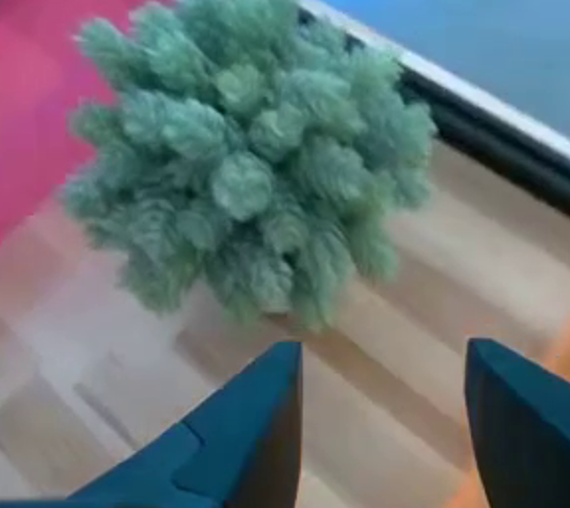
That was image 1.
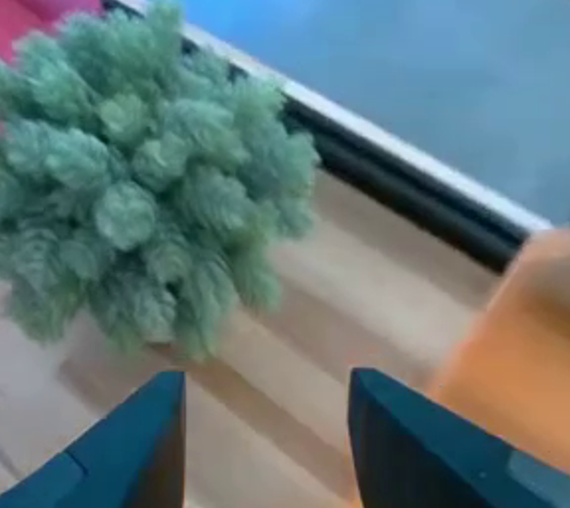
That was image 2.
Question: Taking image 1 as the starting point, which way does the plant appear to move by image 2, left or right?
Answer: left

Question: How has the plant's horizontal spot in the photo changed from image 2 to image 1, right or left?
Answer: right

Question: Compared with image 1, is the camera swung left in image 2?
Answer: no

